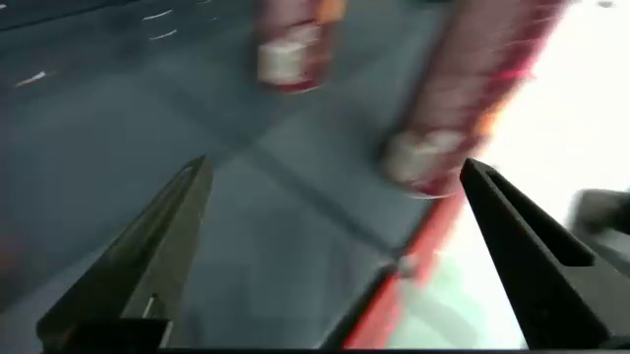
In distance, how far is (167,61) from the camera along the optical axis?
331mm

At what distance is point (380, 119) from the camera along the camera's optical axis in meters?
0.299

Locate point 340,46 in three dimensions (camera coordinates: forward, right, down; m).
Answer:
(0.391, 0.032, -0.164)

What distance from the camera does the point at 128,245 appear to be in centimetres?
8.1

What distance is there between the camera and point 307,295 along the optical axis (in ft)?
0.623

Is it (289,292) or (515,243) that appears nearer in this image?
(515,243)

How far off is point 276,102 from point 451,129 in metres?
0.160

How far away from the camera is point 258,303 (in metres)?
0.181

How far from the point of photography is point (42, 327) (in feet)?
0.206

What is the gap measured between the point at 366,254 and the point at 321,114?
0.138 m

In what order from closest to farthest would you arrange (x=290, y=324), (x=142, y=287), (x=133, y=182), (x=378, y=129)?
(x=142, y=287) → (x=290, y=324) → (x=133, y=182) → (x=378, y=129)

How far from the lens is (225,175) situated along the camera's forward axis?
0.770ft

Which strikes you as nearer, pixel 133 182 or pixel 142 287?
pixel 142 287

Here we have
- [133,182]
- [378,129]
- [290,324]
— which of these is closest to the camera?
[290,324]

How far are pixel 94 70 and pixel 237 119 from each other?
0.154m

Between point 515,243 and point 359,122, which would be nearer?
point 515,243

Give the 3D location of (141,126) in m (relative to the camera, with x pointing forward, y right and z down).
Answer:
(0.268, -0.143, -0.046)

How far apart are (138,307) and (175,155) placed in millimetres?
193

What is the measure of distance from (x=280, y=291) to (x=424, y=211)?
0.126 m

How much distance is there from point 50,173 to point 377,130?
25.3cm

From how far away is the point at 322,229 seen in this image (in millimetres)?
218

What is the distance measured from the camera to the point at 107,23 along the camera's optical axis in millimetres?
324

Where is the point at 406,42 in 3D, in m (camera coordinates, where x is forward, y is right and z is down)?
(0.412, 0.118, -0.179)
